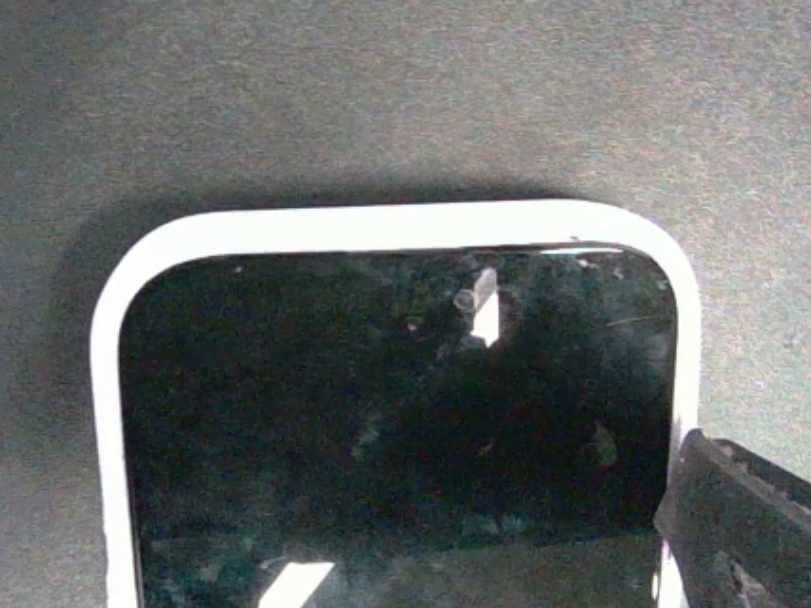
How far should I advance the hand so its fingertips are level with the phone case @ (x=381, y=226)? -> 13 mm along the approach axis.
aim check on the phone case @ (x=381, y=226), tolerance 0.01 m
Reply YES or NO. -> NO
